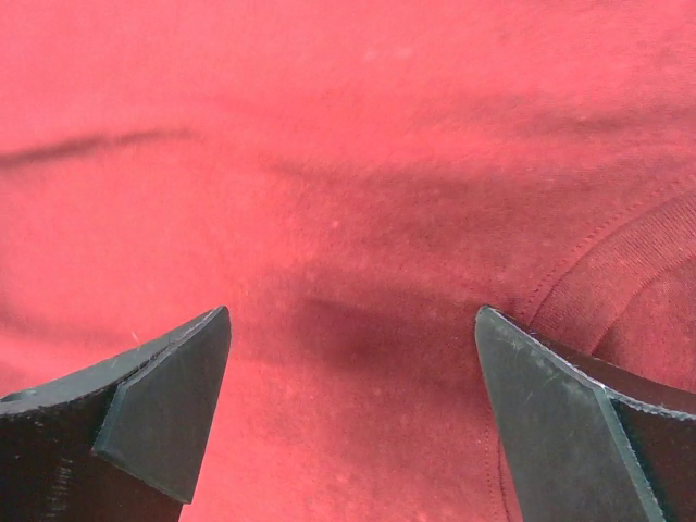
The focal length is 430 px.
Prompt: From this vantage point, how far off is the surface at (368, 89)?
a: 7.1 cm
b: 32.1 cm
c: 3.3 cm
d: 15.1 cm
Response: d

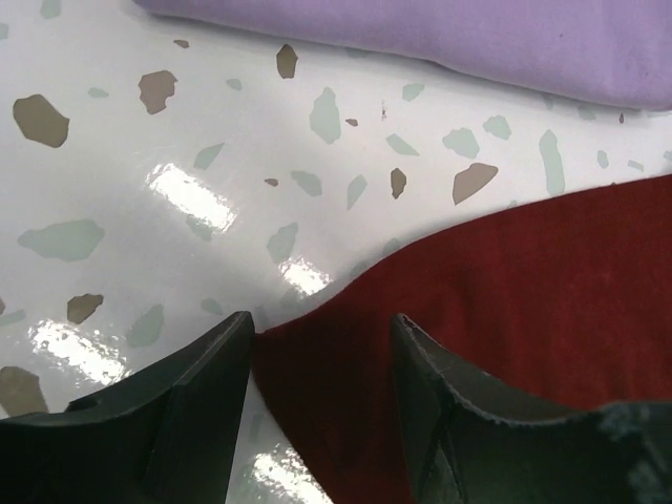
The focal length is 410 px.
Prompt: From this vantage point, how far off is the surface at (372, 105)?
a: 10.8 cm
b: 6.9 cm
c: 26.7 cm
d: 17.0 cm
Response: d

